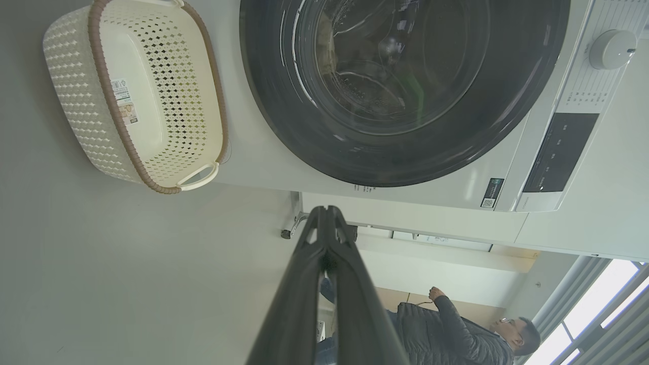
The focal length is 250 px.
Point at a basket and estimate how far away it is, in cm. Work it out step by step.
Location: (127, 47)
Edges: (65, 113), (218, 76)
Apparent span = sqrt((218 - 65)^2 + (113 - 76)^2) = 157 px
Actual span ≈ 24.5 cm
Distance from the camera = focal length * actual span / apparent span = 250 * 24.5 / 157 = 39.0 cm
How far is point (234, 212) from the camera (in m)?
0.860
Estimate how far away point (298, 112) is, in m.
0.455
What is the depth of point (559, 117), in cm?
38.1
